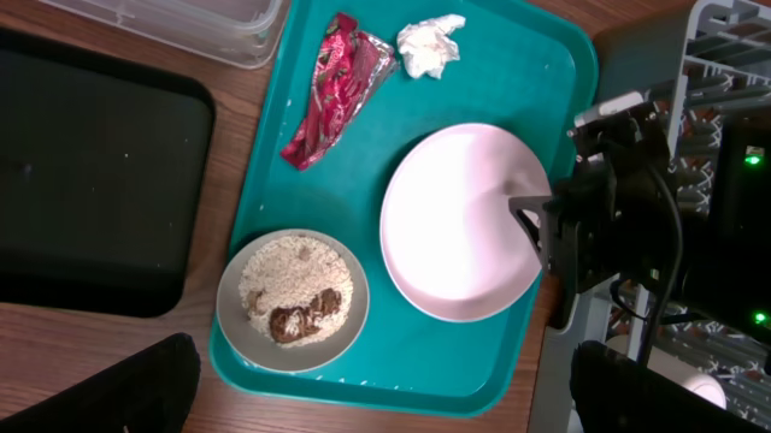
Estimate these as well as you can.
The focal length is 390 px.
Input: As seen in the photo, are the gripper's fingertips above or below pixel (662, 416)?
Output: Above
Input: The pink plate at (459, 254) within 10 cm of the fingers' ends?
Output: No
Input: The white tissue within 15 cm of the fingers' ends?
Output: No
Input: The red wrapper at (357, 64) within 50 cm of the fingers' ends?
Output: Yes
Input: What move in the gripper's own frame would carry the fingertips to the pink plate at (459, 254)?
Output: Right: 7.2 cm, down: 13.3 cm and forward: 26.4 cm
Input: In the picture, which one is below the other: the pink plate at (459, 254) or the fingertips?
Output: The fingertips
